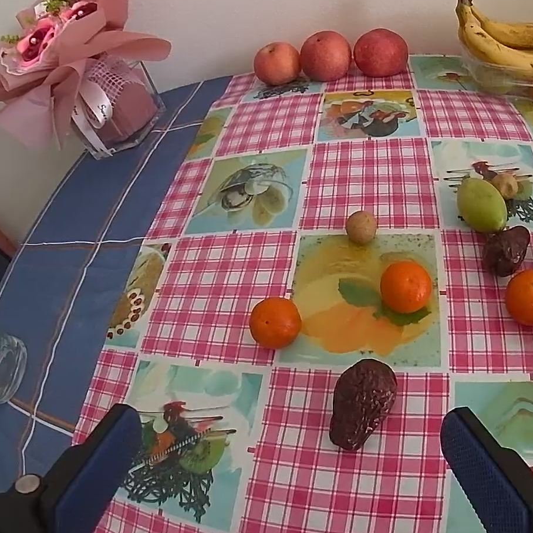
### If an object sitting exactly at the photo's centre swapped places with the bouquet, which way would that object move, right or left?
left

### If the bouquet and the green fruit near (482, 206) were packed into a tray keeping their left-to-right order from the photo, which end would the bouquet go in, right or left?
left

### A sideways reach starts at the green fruit near (482, 206) and ends at the dark wrinkled avocado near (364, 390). Which image direction is that, left or right?
left

### To protect a centred gripper from the dark wrinkled avocado, on which side should a bumper pad go, right or left?
right

